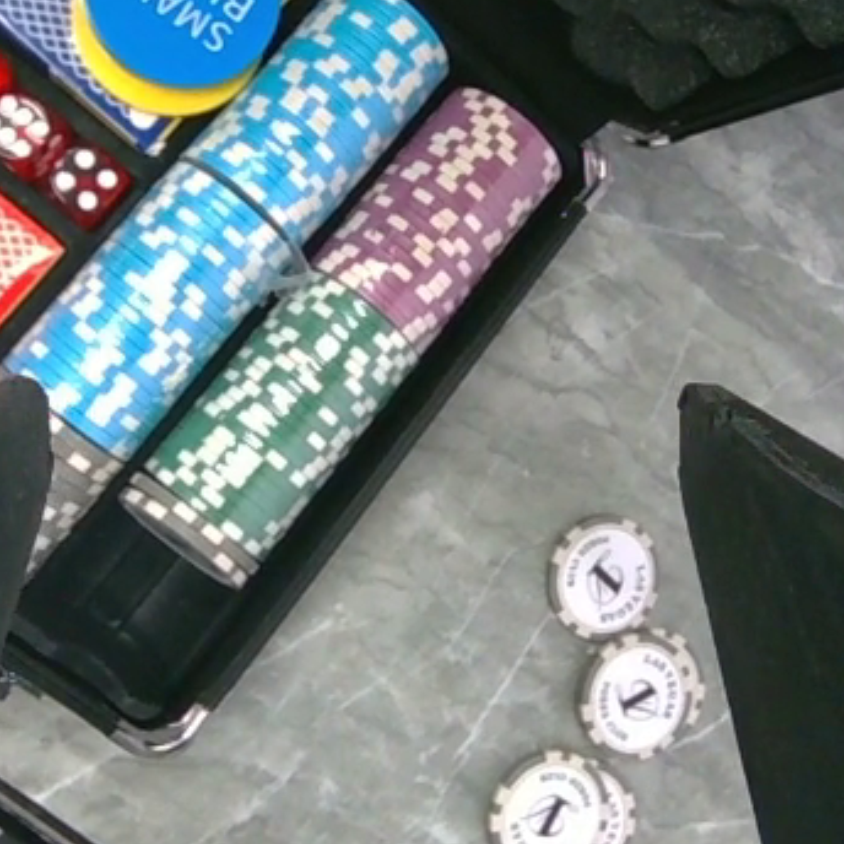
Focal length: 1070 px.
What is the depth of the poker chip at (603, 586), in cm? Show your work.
Actual size ≈ 3.8 cm
Edges: (603, 518), (603, 639)
Size in pixels = 639 − 518 = 121 px
Depth = focal length × actual size ÷ size in pixels = 1070 × 3.8 ÷ 121 = 33.6 cm
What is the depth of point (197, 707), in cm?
26.8
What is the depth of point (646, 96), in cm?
29.1
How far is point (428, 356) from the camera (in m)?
0.298
